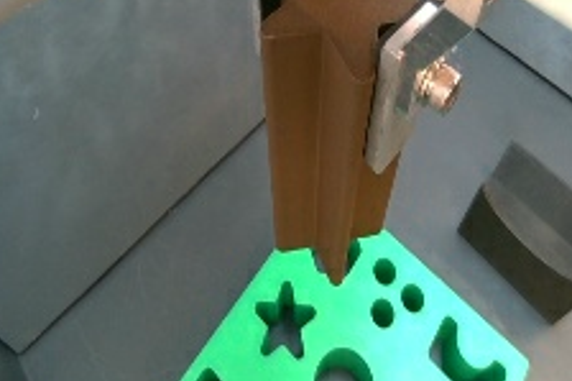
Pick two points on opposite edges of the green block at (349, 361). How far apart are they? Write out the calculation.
Physical size ≈ 29.6 cm
Endpoints: (195, 361), (527, 361)
Size in the image = 527 − 195 = 332 px
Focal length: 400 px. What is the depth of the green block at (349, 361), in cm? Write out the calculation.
Distance from the camera = focal length × physical size / size in the image = 400 × 29.6 / 332 = 35.7 cm
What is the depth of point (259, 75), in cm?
52.1
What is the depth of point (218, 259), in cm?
44.7
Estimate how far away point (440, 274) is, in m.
0.443
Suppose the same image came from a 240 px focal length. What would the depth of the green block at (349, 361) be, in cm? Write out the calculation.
Distance from the camera = focal length × physical size / size in the image = 240 × 29.6 / 332 = 21.4 cm
